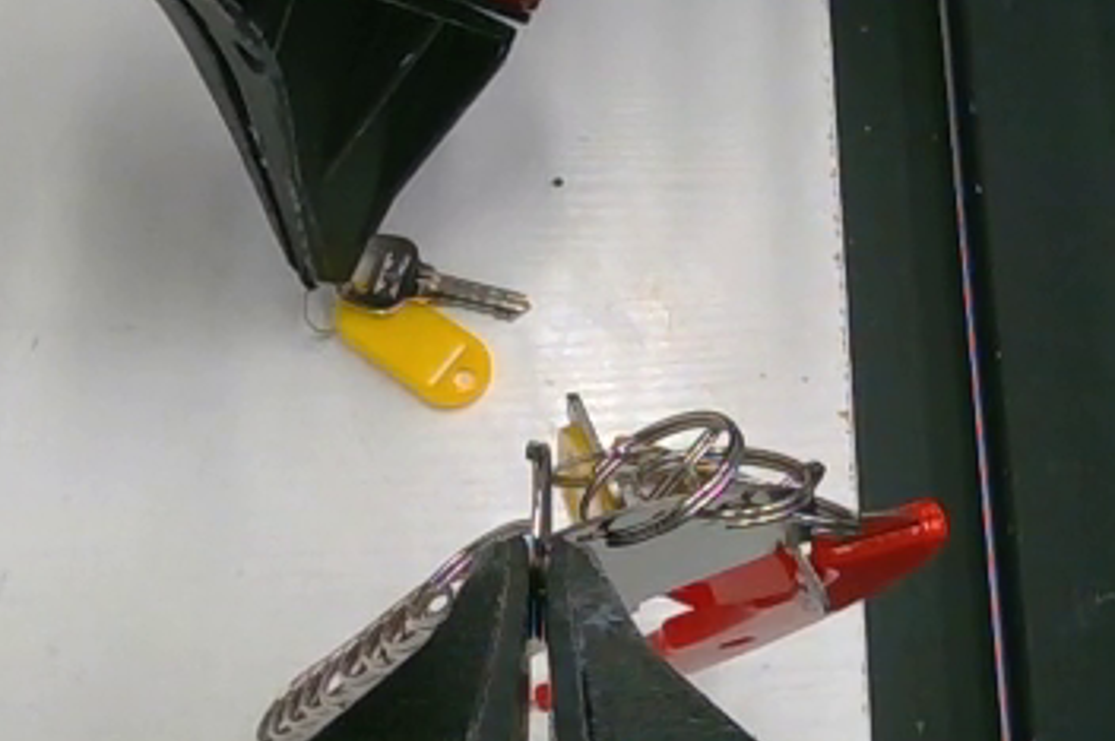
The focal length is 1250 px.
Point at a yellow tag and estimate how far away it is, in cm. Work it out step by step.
Location: (407, 343)
Endpoints: (368, 310), (484, 393)
Apparent span = √((484 - 368)² + (393 - 310)²) = 143 px
Real span ≈ 3.9 cm
Depth = focal length · real span / apparent span = 1250 · 3.9 / 143 = 34.1 cm
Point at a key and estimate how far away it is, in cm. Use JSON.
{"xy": [394, 280], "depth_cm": 33.9}
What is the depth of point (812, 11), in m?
0.360
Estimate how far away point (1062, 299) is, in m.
0.331
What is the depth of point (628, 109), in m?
0.355
